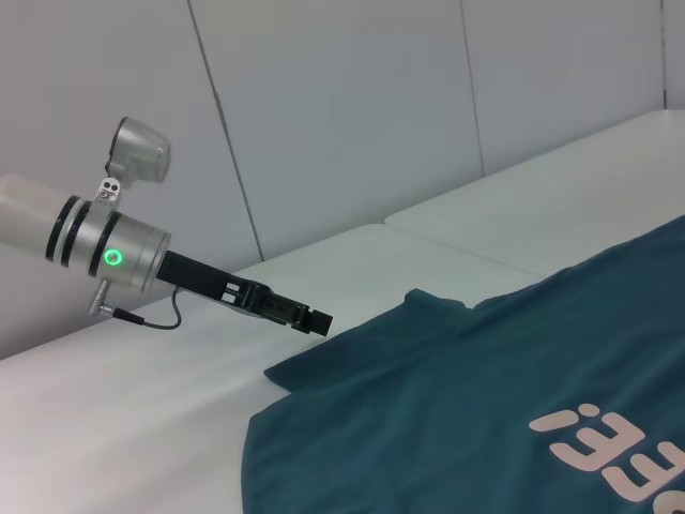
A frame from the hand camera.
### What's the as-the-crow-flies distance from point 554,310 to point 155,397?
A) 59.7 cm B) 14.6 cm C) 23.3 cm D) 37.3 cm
D

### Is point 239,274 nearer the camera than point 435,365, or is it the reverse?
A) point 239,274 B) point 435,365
B

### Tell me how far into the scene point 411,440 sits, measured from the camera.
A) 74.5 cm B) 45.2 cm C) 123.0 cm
B

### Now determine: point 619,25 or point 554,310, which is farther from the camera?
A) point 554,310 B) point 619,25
B

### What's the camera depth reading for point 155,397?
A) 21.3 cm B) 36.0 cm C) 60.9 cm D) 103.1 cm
C

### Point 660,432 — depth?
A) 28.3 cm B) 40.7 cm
B

